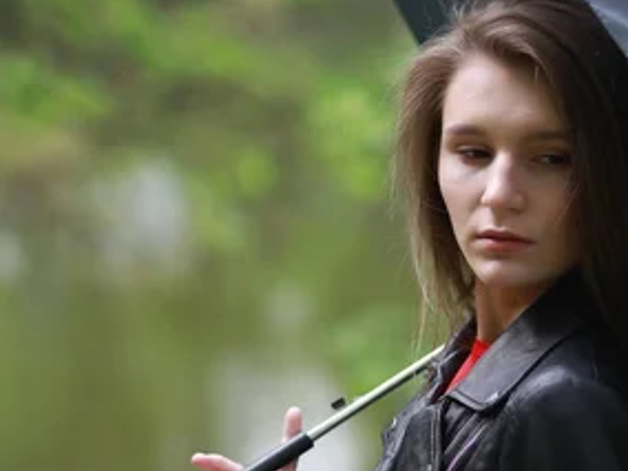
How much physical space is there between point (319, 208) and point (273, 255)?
1.27 m

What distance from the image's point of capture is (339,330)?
18.2m

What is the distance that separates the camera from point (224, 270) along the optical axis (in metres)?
46.4

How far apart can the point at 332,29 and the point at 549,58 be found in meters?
27.6

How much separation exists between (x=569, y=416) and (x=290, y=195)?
38655mm

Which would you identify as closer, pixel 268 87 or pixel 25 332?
pixel 268 87

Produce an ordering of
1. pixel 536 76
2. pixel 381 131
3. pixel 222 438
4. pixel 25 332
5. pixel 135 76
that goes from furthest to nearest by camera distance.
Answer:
pixel 25 332 > pixel 222 438 > pixel 135 76 > pixel 381 131 > pixel 536 76

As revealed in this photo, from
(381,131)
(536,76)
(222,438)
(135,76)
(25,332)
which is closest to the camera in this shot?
(536,76)

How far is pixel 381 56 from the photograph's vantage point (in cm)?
1972

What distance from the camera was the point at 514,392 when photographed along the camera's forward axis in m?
4.20

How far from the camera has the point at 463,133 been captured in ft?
14.8

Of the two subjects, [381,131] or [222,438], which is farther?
[222,438]

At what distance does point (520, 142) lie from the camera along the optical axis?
440 cm

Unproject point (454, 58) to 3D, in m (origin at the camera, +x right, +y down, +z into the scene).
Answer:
(0.17, -0.22, 4.61)

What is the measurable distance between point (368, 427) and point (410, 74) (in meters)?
22.8

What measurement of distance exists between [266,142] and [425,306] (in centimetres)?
2291

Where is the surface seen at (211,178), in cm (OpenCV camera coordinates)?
(-58, -32, 2122)

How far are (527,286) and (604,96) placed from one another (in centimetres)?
28

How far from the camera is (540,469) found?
13.3 ft

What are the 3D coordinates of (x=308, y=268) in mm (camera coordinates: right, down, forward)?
(-62, 372, 42348)

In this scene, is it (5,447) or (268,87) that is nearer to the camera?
(268,87)

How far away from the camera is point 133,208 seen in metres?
48.0

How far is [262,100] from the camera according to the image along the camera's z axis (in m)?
23.6
